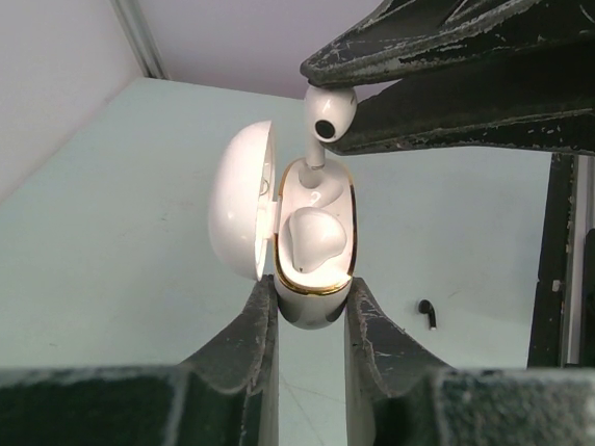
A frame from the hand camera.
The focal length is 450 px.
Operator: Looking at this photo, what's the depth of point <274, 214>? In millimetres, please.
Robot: Its depth is about 123 millimetres.
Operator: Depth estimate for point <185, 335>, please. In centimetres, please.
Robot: Its depth is about 47.5 centimetres.
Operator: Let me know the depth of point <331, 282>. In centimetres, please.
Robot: Maybe 11.4 centimetres.
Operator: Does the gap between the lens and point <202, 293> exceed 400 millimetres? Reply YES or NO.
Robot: YES.
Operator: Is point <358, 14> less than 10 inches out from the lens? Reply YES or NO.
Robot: NO.
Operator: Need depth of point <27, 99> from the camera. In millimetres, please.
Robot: About 675 millimetres.
